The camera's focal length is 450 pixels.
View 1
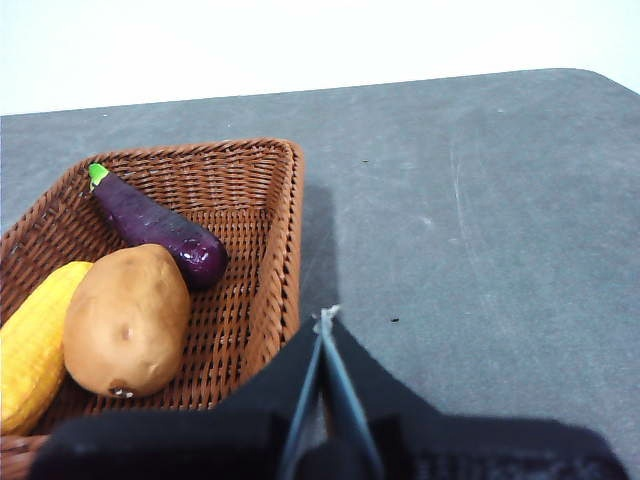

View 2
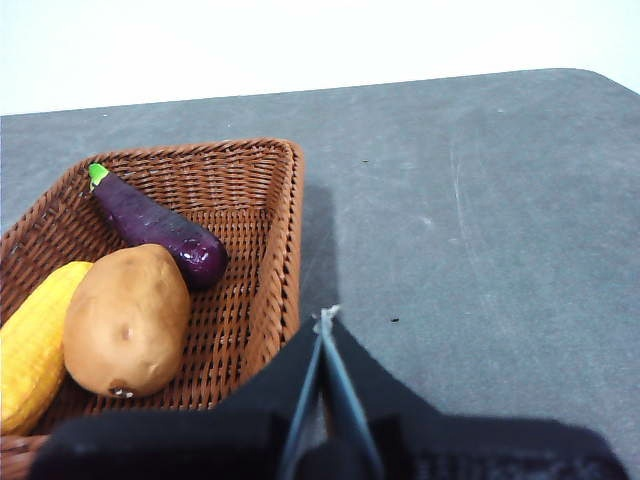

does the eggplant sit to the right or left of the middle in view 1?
Left

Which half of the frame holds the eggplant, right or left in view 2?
Left

